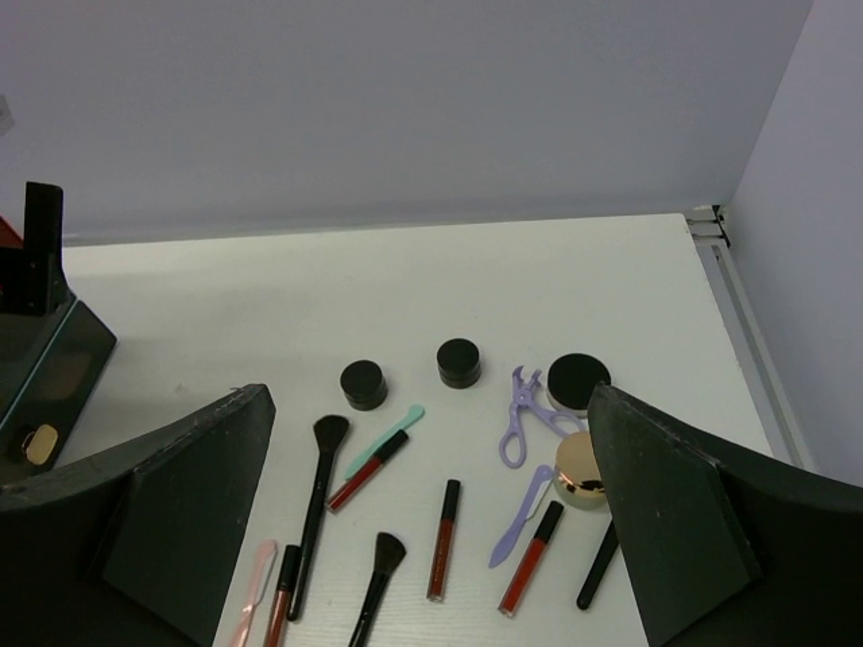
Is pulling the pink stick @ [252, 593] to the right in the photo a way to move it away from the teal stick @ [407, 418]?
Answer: No.
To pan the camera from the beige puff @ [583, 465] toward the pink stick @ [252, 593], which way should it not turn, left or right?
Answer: Right.
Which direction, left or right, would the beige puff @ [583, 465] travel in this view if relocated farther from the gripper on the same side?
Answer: Right.
